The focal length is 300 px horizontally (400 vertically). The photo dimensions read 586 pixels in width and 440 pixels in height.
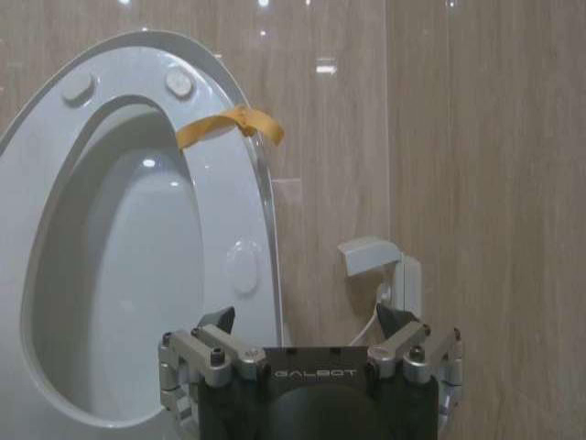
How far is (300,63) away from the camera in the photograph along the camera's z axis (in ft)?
2.272

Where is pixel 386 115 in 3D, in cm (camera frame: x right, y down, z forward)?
(21.2, -18.9, 69.2)

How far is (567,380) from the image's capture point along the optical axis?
12.64 inches

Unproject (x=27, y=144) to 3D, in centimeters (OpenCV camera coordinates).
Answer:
(-33.2, -7.2, 36.2)

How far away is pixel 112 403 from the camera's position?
0.370m

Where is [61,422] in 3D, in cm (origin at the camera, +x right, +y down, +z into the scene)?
(-24.0, 15.3, 29.9)

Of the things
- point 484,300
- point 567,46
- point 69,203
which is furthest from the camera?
point 484,300

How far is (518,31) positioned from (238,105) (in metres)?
0.363

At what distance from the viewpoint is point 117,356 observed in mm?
380

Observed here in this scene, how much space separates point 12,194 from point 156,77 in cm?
19.5

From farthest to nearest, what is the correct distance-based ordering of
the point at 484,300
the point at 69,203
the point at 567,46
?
the point at 484,300 > the point at 69,203 > the point at 567,46

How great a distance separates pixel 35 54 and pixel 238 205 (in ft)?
2.120

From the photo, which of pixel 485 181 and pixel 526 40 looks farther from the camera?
pixel 485 181

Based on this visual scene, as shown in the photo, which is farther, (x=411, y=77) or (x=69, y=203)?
(x=411, y=77)

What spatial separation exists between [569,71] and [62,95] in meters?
0.586

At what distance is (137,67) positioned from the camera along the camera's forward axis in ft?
1.286

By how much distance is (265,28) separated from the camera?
2.280 feet

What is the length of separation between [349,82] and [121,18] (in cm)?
53.5

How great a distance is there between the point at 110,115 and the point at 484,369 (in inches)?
23.73

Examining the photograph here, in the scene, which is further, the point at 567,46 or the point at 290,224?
the point at 290,224

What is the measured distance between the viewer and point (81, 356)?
0.366 meters

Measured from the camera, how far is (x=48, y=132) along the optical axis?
1.204ft

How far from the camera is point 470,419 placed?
1.608ft
